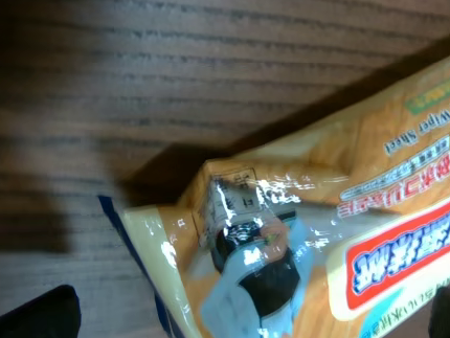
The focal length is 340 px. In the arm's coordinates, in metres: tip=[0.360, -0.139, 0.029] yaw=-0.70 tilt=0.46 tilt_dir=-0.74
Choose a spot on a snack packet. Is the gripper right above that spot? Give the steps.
Snack packet: at (318, 230)
Going straight down, the gripper lands at: (245, 305)
Gap right in the image ≈ 0.025 m
Gap up in the image ≈ 0.015 m
Image right, in the arm's axes = (cos(yaw), sin(yaw)) = (cos(-0.70), sin(-0.70)) = (0.765, -0.644)
Image up, in the arm's axes = (-sin(yaw), cos(yaw)) = (0.644, 0.765)
Move = gap right · image right + gap up · image up = 0.025 · (0.765, -0.644) + 0.015 · (0.644, 0.765) = (0.029, -0.005) m
Target = tip + move = (0.360, -0.139) + (0.029, -0.005) = (0.389, -0.144) m
Length of the move = √(0.029² + (-0.005)²) = 0.029 m
Lined up (within 0.02 m)? 0.029 ≥ 0.02, so no
